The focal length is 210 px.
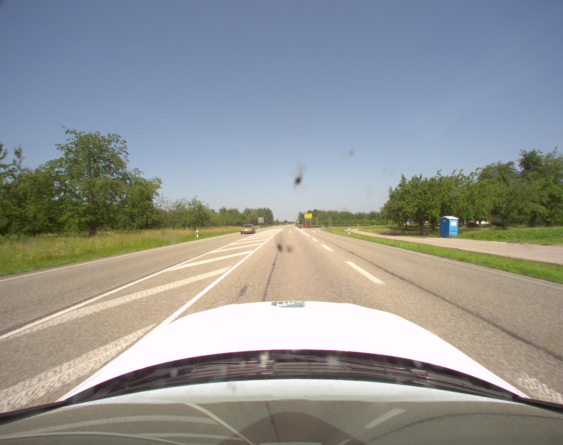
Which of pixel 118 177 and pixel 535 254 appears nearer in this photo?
pixel 535 254

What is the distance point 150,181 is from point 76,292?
23.2 m

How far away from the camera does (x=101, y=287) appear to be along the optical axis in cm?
516

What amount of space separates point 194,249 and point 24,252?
705 cm

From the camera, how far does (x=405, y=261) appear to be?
7.81m

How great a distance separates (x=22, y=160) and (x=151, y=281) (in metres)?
25.4

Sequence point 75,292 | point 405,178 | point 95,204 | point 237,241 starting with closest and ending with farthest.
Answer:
point 75,292 < point 237,241 < point 95,204 < point 405,178

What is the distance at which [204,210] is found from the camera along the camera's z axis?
45.2 meters

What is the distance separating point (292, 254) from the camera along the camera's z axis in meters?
10.1

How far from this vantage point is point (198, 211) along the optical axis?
4151cm

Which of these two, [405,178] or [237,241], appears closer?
[237,241]

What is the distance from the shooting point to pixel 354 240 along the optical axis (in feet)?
55.6

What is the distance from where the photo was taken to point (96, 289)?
4.97 m

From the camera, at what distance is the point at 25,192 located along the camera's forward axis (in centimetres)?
1727

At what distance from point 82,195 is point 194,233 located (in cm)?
1080

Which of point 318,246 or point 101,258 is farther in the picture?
point 318,246

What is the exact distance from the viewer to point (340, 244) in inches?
559

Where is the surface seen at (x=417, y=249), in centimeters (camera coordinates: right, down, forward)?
(658, 137, 1049)

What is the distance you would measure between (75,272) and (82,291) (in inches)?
126

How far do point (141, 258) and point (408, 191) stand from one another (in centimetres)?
2744

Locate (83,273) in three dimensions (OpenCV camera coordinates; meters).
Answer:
(-6.46, 1.65, 6.75)

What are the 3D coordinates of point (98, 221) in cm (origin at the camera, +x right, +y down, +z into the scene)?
(-1843, 3, 2071)

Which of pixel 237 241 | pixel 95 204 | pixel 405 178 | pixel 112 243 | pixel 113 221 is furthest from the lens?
pixel 405 178
